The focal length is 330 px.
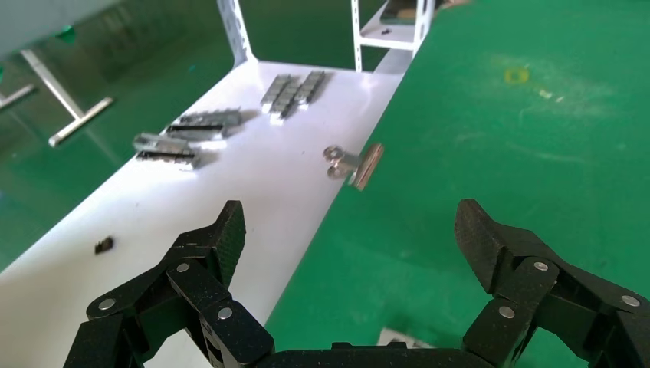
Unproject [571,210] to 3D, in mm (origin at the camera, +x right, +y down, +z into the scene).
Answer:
(234, 21, 315)

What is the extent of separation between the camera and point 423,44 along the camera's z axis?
548mm

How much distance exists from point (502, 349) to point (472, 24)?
62.8 cm

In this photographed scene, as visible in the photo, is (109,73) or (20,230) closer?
(20,230)

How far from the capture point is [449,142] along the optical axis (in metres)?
0.39

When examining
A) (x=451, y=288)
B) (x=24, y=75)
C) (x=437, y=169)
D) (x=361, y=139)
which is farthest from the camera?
(x=24, y=75)

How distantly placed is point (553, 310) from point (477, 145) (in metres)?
0.32

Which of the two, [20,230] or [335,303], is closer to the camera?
[335,303]

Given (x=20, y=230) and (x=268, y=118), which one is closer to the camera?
(x=268, y=118)

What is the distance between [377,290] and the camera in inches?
11.15

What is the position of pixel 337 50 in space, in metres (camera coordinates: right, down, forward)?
(0.074, -0.867, 2.089)

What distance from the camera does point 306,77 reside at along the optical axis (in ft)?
2.34

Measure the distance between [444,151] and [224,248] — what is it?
31.7 centimetres

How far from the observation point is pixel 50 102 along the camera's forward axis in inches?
86.03

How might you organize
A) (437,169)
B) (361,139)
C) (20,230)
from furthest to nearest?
(20,230) → (361,139) → (437,169)

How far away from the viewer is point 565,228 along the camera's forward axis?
304 millimetres

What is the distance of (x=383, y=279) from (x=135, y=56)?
280.2 centimetres

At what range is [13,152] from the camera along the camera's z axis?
1.89 metres

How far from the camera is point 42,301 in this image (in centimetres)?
45.0

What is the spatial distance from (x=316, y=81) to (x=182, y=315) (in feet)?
2.08

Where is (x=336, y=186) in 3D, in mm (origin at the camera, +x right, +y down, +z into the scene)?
(17, -2, 501)

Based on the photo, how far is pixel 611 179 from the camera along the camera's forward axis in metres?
0.33

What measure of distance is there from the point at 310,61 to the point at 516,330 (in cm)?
212.3
